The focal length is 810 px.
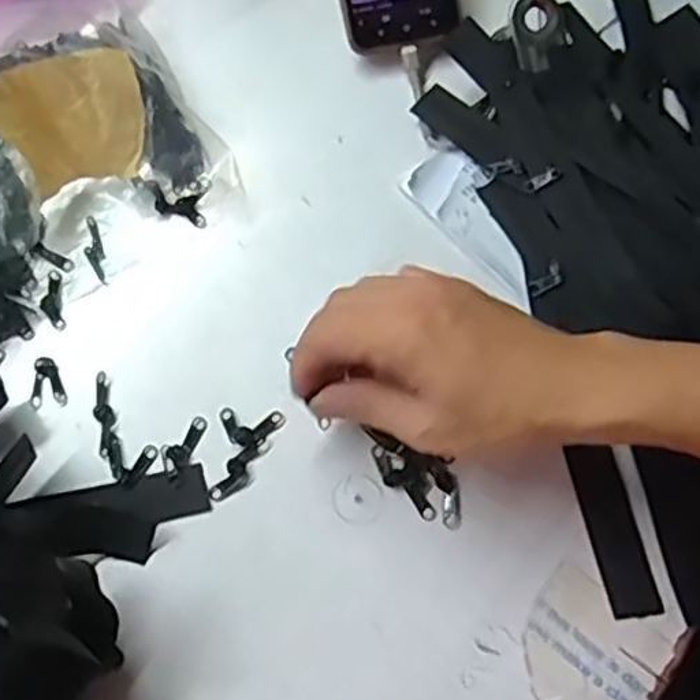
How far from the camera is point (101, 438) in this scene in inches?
16.80

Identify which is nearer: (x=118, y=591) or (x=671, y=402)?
(x=671, y=402)

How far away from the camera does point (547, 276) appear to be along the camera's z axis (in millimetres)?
454

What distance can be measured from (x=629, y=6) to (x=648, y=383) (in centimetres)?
31.7

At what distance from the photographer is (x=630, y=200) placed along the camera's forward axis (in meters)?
0.449

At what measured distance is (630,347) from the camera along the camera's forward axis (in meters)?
0.360

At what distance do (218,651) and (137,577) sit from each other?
0.052 meters

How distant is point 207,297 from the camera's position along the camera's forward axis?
1.516 feet

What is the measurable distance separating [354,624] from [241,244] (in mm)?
217

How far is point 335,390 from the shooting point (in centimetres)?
39.2

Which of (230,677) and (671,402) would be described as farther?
(230,677)

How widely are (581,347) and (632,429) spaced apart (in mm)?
40

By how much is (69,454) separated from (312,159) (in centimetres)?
22.5

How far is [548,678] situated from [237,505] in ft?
0.552

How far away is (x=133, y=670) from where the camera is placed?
1.261 feet

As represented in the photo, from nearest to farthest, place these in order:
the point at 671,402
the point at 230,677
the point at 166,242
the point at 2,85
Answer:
the point at 671,402
the point at 230,677
the point at 2,85
the point at 166,242

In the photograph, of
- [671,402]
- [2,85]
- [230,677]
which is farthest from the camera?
[2,85]

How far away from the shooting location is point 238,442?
0.427m

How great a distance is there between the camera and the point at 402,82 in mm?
517

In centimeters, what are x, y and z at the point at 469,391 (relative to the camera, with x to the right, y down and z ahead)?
(5.1, 1.7, 35.1)

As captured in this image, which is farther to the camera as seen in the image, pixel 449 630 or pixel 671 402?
pixel 449 630

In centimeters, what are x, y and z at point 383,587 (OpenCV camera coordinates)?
(1.6, 11.5, 40.6)

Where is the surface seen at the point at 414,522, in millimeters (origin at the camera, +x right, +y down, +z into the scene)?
(32, 86, 417)
